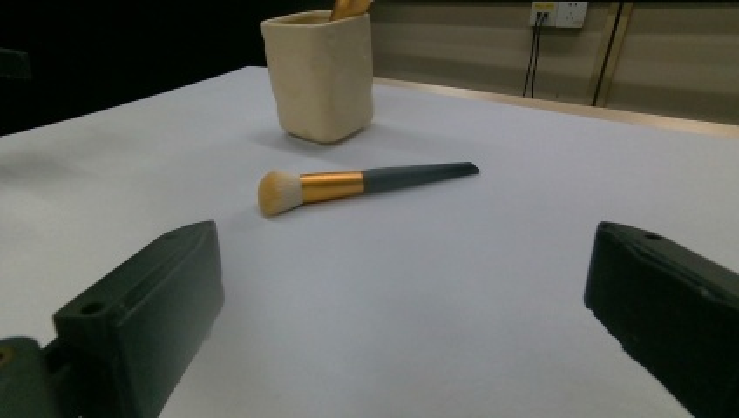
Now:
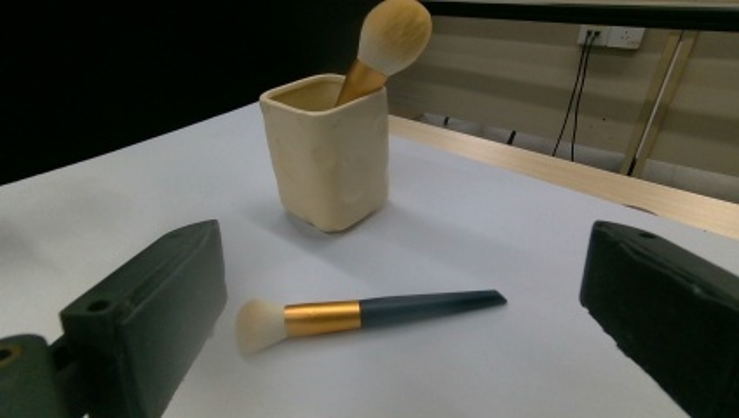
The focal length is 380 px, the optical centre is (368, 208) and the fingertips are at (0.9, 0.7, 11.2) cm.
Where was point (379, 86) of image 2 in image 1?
[363, 10]
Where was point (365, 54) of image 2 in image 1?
out of view
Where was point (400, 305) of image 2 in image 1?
[395, 173]
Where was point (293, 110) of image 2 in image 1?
[292, 25]
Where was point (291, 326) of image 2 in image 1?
[306, 190]
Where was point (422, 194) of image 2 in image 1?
[403, 117]
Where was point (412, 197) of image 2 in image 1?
[395, 120]
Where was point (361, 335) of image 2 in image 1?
[363, 199]
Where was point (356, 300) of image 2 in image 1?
[358, 170]
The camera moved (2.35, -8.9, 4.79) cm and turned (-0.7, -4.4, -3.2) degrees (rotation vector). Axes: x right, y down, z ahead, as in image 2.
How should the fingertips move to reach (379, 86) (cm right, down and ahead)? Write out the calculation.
In image 1: (363, 10)
Lens distortion: small
Without the rotation = (363, 10) rotated by (0.7, 4.4, 3.2) degrees = (404, 4)
Parallax in y = 4 - 86 = -82 px
Pixels from centre = 4 - 208 = -204 px
Depth = (focal length * move down - pixels from centre * move ahead) / parallax = (380 * (-8.9) - (-204) * 4.79) / (-82) = (-3382 - (-977.16)) / (-82) = -2404.84 / (-82) = 29.3 cm
Right of the camera = (x - centre x) * depth / focal length = (379 - 368) * 29.3 / 380 = 0.8 cm
Down from the camera = (y - centre y) * depth / focal length = (86 - 208) * 29.3 / 380 = -9.4 cm
From the fingertips = (right, down, depth) - fingertips = (0.8, -9.4, 29.3) - (0.9, 0.7, 11.2) = (-0.1, -10.1, 18.1) cm
Would closing now pinch that exact spot? no
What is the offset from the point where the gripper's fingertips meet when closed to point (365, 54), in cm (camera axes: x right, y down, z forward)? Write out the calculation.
In image 1: out of view, so can't triangulate
Depth ~ 26.8 cm
Right of the camera = (x - centre x) * depth / focal length = (365 - 368) * 26.8 / 380 = -0.2 cm
Down from the camera = (y - centre y) * depth / focal length = (54 - 208) * 26.8 / 380 = -10.9 cm
From the fingertips = (right, down, depth) - fingertips = (-0.2, -10.9, 26.8) - (0.9, 0.7, 11.2) = (-1.1, -11.6, 15.6) cm
Would closing now pinch that exact spot? no
